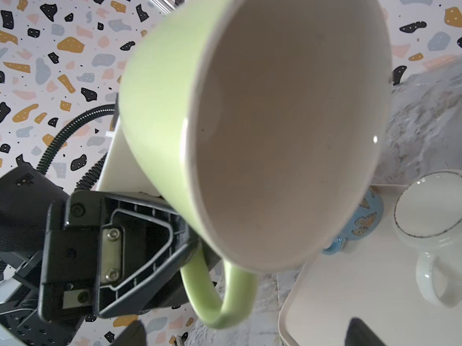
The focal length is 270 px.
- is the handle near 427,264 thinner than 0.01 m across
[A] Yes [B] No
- [B] No
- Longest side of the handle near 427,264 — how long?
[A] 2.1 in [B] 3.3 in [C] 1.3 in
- [A] 2.1 in
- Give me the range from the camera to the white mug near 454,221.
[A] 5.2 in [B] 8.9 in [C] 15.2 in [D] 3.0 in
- [B] 8.9 in
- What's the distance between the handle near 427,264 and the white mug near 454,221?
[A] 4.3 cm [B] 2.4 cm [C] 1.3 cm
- [A] 4.3 cm
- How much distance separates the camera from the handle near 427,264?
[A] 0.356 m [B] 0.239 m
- [B] 0.239 m
